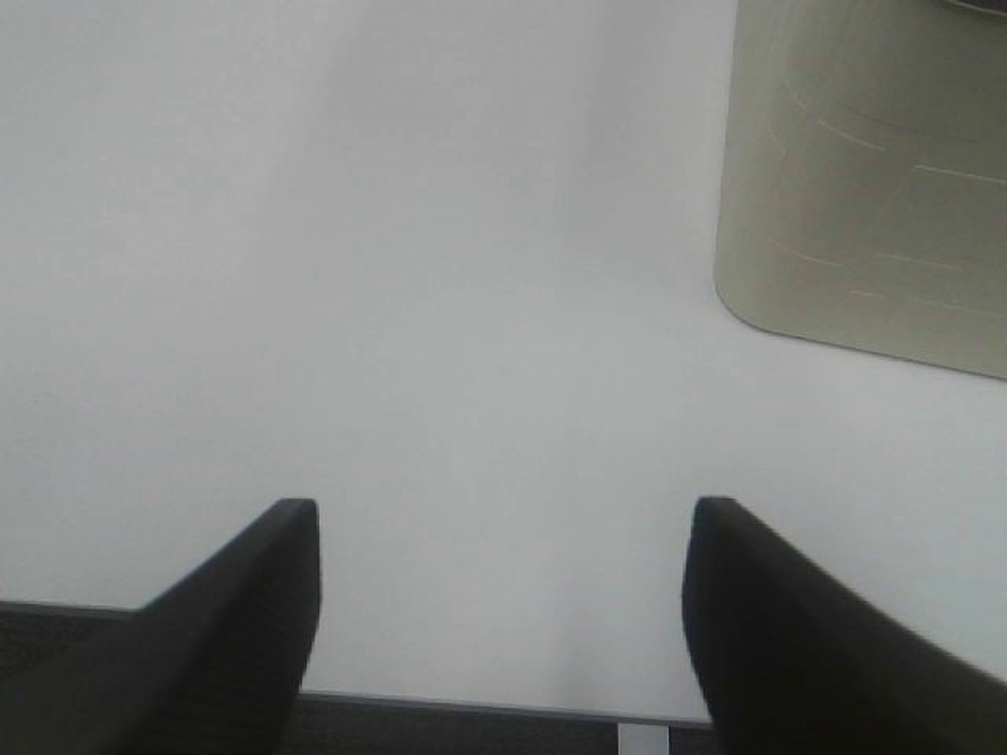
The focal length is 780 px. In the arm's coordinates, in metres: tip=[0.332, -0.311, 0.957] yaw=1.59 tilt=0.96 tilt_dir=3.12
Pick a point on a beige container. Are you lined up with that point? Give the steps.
Beige container: at (866, 175)
Spot straight below the gripper: (452, 748)
Gap right in the image ≈ 0.139 m
Gap up in the image ≈ 0.170 m
Image right, in the arm's axes = (cos(yaw), sin(yaw)) = (cos(1.59), sin(1.59)) = (-0.019, 1.000)
Image up, in the arm's axes = (-sin(yaw), cos(yaw)) = (-1.000, -0.019)
Move = gap right · image right + gap up · image up = 0.139 · (-0.019, 1.000) + 0.170 · (-1.000, -0.019) = (-0.173, 0.136) m
Target = tip + move = (0.332, -0.311) + (-0.173, 0.136) = (0.159, -0.175) m
Distance to move = √((-0.173)² + 0.136²) = 0.220 m
Lined up (within 0.02 m)? 0.220 ≥ 0.02, so no
